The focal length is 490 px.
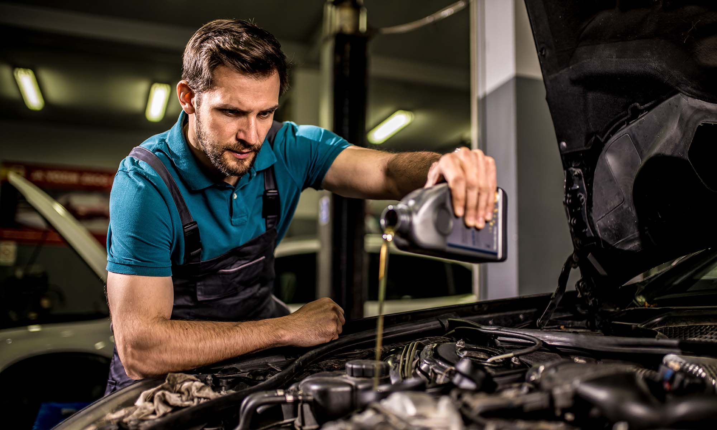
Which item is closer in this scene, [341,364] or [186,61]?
[341,364]

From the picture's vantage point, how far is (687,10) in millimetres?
1069

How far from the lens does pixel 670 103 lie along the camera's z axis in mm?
1147

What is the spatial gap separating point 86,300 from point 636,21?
8638 millimetres

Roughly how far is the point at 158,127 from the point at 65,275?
2820 mm

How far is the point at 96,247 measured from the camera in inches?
95.7

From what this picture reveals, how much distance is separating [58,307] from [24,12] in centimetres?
439

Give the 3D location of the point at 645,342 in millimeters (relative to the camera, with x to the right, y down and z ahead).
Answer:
(535, 237, 916)

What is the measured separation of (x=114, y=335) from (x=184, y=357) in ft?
1.17

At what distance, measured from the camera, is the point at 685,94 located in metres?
1.13

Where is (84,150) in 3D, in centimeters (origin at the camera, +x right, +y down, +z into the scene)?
(-461, -108, 827)

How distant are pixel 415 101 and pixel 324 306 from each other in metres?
6.30

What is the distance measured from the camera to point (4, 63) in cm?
594

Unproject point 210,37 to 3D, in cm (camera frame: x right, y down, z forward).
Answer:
(-46, -55, 153)

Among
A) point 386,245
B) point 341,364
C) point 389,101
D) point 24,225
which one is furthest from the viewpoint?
point 389,101

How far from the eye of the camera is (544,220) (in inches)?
112

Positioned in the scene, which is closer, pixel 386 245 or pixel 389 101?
pixel 386 245

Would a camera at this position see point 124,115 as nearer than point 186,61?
No

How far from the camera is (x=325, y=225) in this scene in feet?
11.8

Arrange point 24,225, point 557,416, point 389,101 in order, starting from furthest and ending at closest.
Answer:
point 389,101
point 24,225
point 557,416

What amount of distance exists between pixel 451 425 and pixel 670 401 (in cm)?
27

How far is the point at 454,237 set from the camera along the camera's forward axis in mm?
927

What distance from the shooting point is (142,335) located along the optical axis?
1.24m
